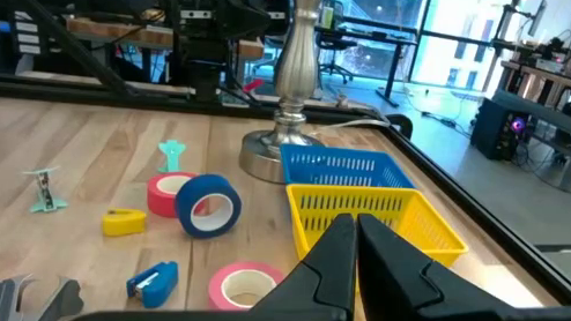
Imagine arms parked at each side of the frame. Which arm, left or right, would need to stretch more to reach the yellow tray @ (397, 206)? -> left
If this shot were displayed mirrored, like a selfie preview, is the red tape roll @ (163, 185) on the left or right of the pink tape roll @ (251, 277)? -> right
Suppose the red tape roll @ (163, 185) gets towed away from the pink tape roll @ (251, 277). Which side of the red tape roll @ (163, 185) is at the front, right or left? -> left
